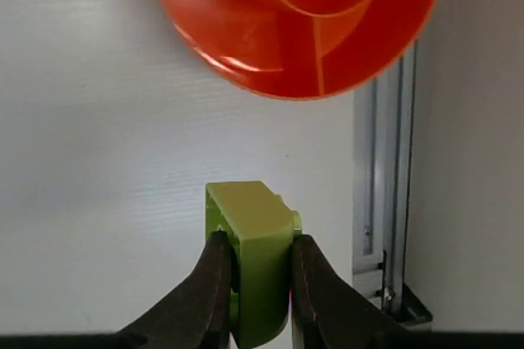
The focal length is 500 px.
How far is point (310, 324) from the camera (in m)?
0.079
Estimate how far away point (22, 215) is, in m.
0.333
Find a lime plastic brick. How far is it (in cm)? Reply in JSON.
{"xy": [259, 225], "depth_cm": 13.0}
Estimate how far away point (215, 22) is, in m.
0.288
